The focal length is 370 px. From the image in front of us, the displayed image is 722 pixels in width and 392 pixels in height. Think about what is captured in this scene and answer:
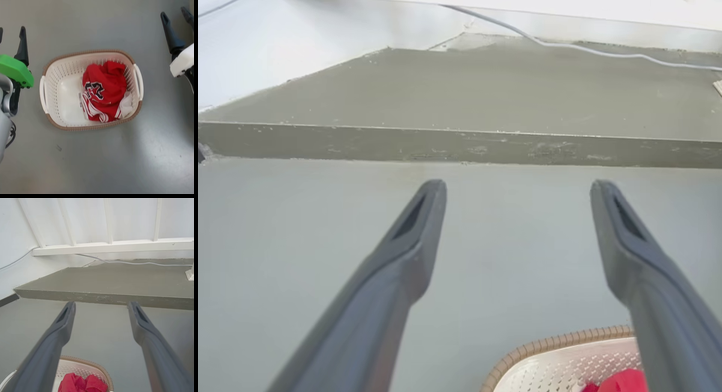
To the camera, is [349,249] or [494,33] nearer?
[349,249]

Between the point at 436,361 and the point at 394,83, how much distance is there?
0.464 meters

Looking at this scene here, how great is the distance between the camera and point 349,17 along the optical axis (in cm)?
65.2

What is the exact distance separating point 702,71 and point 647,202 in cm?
39.2

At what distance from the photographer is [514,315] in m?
0.485

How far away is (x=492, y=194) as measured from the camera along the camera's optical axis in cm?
60.5

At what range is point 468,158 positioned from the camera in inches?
25.04

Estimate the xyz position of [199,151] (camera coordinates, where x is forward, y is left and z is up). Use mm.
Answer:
(620, 416, 73)

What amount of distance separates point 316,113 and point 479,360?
1.458ft

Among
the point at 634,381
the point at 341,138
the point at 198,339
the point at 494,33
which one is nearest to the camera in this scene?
the point at 634,381

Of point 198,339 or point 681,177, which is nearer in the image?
point 198,339

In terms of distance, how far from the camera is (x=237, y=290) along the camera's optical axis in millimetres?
503

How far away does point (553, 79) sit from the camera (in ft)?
2.300

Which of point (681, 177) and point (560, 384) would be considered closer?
point (560, 384)

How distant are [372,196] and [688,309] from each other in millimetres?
564

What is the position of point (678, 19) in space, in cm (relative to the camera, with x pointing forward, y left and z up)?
(55.1, -36.5, 29.8)

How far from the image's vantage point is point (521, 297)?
500mm

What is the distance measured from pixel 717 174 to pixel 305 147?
0.742 m

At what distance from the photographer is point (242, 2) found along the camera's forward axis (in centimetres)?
52.4

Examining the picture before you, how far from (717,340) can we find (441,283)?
467mm

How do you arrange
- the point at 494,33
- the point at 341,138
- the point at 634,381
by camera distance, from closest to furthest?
the point at 634,381 < the point at 341,138 < the point at 494,33

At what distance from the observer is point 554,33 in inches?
31.35

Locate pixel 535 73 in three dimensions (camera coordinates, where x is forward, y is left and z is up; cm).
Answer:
(70.9, -15.0, 24.7)
